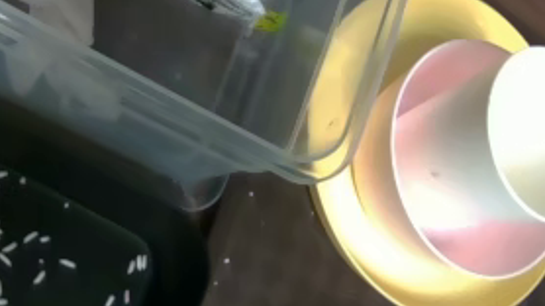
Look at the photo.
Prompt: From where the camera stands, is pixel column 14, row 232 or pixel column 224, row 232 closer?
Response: Looks like pixel column 14, row 232.

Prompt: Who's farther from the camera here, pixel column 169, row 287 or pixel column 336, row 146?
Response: I think pixel column 169, row 287.

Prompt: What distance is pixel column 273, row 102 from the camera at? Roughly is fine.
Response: It's roughly 28cm from the lens.

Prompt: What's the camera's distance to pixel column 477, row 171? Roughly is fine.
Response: Depth: 28cm.

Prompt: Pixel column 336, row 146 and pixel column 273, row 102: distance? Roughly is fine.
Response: Around 7cm, point to point.

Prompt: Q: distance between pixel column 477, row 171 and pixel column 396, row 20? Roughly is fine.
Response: They're about 8cm apart.

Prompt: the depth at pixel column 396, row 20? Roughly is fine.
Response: Depth: 24cm.

